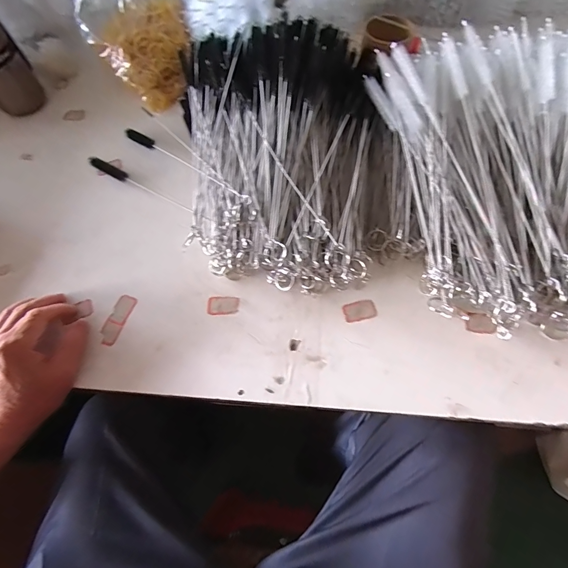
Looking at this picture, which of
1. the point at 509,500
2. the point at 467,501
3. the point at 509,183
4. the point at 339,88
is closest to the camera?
the point at 467,501

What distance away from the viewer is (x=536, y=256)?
36.5 cm

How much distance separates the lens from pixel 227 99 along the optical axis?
0.441 metres

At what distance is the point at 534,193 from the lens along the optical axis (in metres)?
0.377

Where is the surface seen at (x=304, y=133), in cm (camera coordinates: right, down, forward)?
(2.5, -18.0, 41.8)

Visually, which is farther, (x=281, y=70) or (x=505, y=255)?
(x=281, y=70)

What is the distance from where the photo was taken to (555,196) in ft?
1.215

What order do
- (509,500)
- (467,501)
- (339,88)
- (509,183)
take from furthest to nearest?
(509,500) > (339,88) > (509,183) > (467,501)

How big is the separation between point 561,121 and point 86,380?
583 millimetres

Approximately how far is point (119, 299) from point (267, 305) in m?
0.179

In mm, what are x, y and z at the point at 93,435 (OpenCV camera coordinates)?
(-273, 218, 501)

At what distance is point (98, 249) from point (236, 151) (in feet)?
0.779

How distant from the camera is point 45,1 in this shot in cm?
63.1

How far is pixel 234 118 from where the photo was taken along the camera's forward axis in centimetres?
43.7

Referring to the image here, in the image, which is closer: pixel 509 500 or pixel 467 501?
pixel 467 501

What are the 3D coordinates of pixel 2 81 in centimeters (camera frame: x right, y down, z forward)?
(-39.8, -28.7, 49.3)

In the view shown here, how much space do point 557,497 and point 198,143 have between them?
1.143m

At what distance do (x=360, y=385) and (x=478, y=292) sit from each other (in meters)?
0.157

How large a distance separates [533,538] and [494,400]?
827 mm

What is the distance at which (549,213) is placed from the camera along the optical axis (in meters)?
0.370

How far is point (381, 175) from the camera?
1.474ft

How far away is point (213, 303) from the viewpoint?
16.08 inches

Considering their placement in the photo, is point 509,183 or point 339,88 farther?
point 339,88
